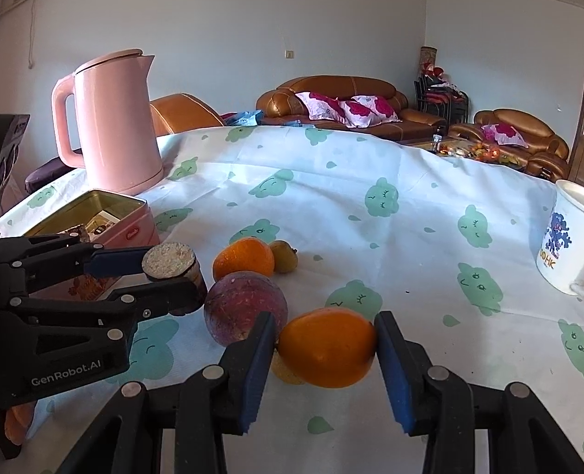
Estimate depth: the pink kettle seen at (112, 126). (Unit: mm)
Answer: 334 millimetres
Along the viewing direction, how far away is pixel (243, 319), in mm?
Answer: 149 millimetres
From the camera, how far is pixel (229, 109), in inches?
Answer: 97.5 inches
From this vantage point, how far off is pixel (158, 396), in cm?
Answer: 6.6 centimetres
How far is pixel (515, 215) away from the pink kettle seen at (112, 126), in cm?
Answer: 56.0 centimetres
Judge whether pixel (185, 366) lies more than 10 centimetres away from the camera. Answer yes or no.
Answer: yes
